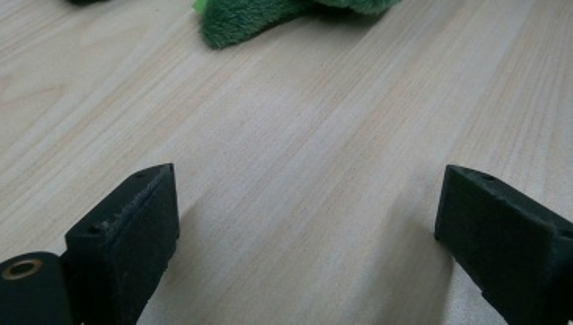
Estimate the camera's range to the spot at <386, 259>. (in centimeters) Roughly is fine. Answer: 10 centimeters
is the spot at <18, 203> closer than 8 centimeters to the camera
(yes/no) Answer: No
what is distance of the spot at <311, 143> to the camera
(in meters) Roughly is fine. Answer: 0.12 meters
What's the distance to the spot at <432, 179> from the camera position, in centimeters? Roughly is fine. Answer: 11 centimeters
